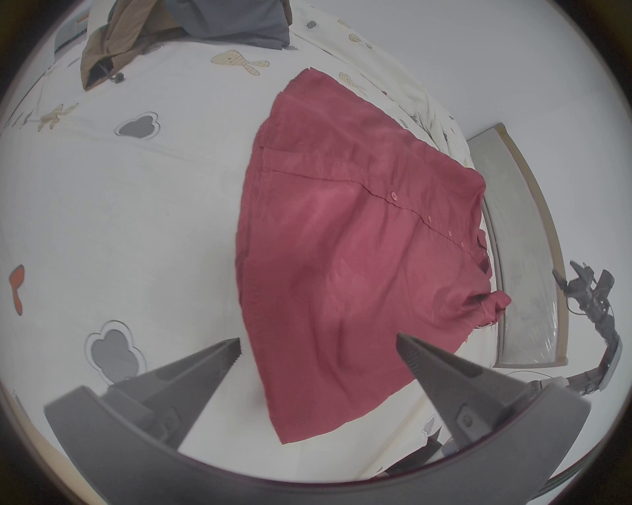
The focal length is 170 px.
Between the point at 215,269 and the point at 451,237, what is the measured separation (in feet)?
1.30

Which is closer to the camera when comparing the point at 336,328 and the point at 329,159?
the point at 336,328

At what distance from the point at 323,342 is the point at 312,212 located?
97 millimetres

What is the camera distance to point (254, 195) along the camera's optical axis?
4.65 inches

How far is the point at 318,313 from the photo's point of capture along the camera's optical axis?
11.6 centimetres

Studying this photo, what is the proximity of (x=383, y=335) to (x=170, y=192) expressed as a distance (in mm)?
211

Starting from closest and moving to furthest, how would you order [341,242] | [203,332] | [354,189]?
[203,332] < [341,242] < [354,189]

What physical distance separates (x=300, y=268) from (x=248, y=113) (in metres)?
0.16

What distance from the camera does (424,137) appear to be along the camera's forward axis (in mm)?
425

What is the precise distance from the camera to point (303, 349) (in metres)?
0.11

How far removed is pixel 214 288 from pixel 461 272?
0.41 m

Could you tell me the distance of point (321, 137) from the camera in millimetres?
153

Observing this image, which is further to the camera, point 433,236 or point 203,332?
point 433,236

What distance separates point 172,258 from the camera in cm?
8.6

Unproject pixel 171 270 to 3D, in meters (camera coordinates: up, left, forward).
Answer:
(-0.010, 0.088, 0.085)

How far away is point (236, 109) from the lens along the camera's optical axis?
0.426 ft

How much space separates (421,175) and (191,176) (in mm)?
347

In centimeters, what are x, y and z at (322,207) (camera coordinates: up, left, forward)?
(3.8, -0.5, 13.7)

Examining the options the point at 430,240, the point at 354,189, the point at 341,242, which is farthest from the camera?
the point at 430,240

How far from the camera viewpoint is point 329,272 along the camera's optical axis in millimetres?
123

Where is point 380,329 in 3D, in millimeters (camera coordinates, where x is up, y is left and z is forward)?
(-70, -59, 146)

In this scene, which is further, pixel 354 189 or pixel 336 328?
pixel 354 189

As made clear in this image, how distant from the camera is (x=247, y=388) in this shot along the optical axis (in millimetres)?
89
